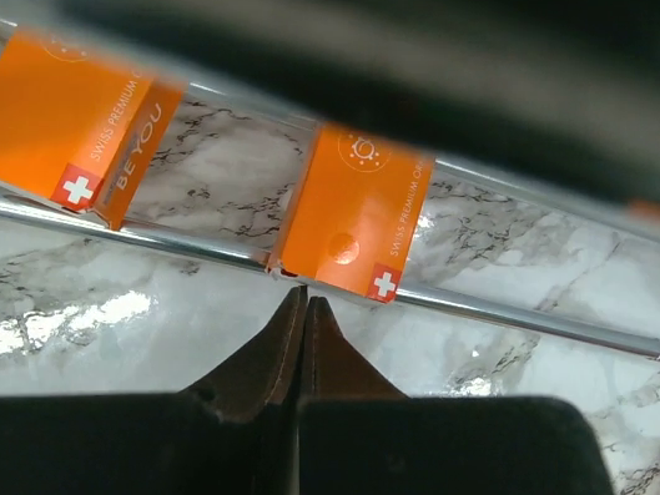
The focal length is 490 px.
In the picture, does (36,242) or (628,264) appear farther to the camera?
(628,264)

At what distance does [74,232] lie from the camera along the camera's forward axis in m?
0.17

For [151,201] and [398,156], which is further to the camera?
[151,201]

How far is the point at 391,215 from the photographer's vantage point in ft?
0.46

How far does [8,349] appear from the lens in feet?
0.56

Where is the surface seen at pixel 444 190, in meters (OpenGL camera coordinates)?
(0.052, 0.026, -0.222)

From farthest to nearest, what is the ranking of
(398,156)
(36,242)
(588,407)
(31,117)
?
1. (588,407)
2. (36,242)
3. (398,156)
4. (31,117)

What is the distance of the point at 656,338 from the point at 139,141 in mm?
260

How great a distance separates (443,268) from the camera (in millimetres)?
219

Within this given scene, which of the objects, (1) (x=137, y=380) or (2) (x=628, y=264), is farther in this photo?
(2) (x=628, y=264)

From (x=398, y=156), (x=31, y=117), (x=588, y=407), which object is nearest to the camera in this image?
(x=31, y=117)

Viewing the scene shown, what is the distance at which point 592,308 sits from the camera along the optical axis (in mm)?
239

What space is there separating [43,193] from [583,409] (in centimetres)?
24.2

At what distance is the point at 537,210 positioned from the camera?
0.23 meters

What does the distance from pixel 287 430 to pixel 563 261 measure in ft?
0.75

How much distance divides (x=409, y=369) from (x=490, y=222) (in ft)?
0.26

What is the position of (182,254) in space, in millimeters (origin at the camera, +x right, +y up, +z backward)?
(-55, -3, -181)

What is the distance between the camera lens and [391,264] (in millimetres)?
139

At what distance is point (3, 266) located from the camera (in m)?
0.17

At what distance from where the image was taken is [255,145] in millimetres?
200

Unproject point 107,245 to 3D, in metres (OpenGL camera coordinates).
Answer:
(-0.083, 0.001, -0.183)

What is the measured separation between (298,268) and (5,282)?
115 millimetres

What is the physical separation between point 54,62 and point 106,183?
0.106 ft
